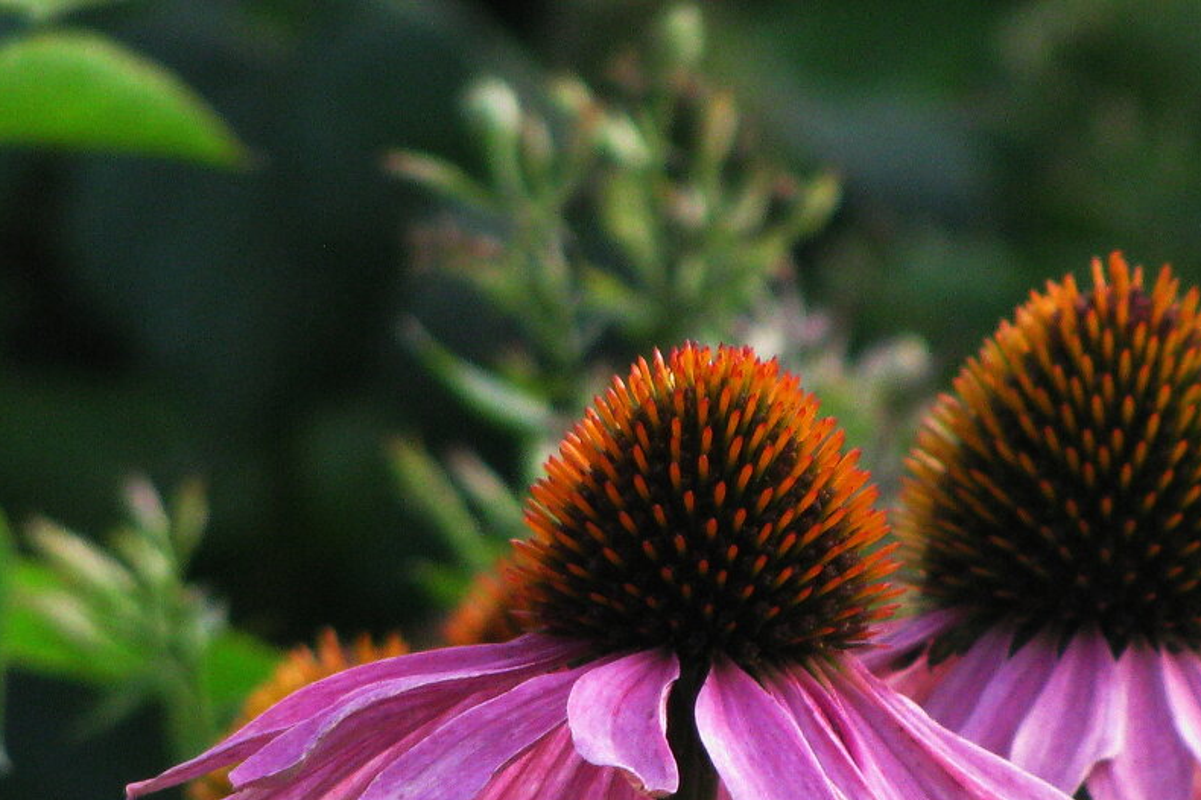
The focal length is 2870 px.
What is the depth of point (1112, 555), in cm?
27.8
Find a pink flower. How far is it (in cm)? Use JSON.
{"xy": [763, 688], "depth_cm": 23.7}
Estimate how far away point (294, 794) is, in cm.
22.8
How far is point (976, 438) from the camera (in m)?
0.292
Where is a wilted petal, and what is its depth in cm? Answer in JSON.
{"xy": [782, 794], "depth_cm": 21.7}
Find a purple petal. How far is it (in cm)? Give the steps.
Pixel: (356, 682)
Edges: (129, 785), (573, 645)
Span in pixels = √((573 − 129)² + (785 − 645)²) = 466 px
Actual span ≈ 3.8 cm
Distance = focal length × actual span ÷ span in pixels = 2870 × 3.8 ÷ 466 = 23.4 cm
